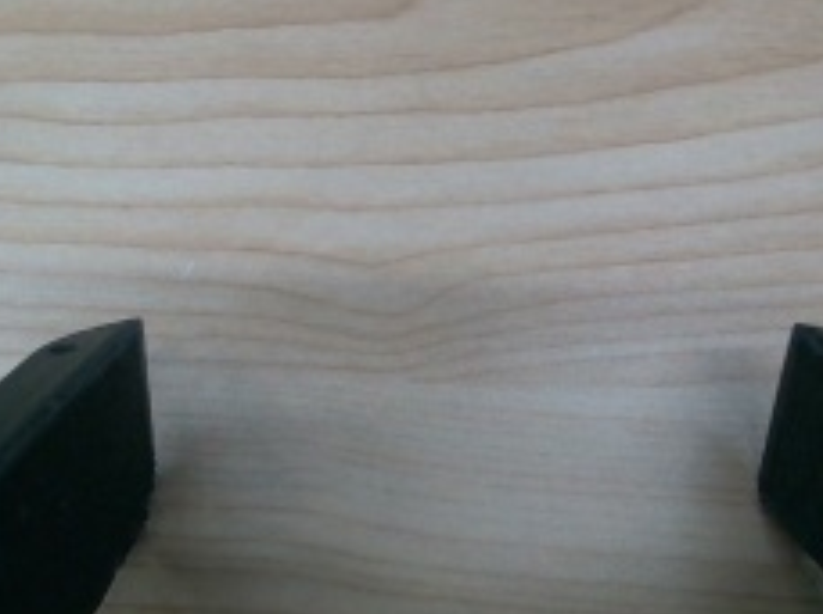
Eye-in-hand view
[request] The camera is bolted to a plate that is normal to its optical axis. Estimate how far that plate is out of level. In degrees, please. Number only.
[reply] 29
